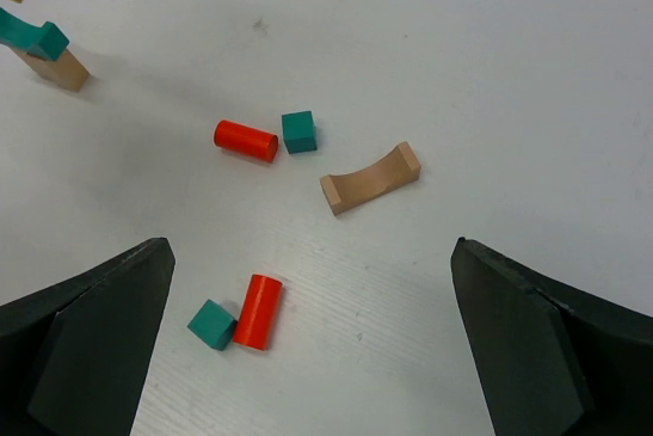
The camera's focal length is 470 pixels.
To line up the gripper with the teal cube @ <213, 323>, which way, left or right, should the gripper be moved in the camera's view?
Left.
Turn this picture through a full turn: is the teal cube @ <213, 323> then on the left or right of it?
Left.
